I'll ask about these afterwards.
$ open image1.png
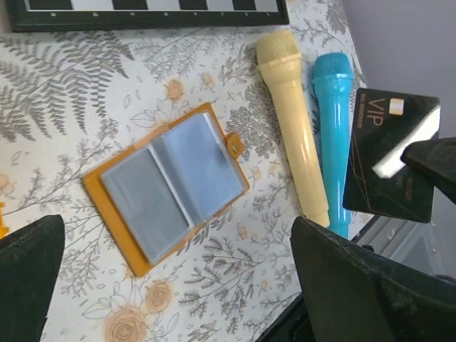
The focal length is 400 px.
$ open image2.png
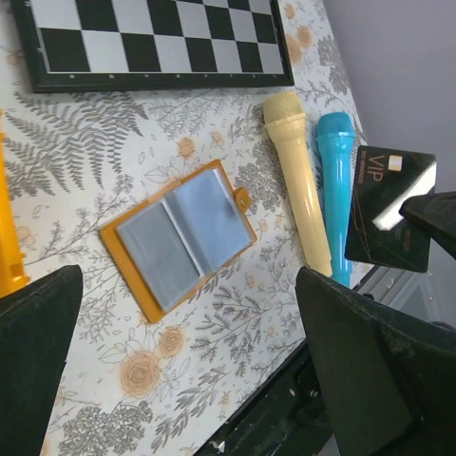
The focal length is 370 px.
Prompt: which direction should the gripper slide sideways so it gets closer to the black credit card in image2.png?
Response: right

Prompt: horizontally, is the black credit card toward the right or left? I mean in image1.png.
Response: right

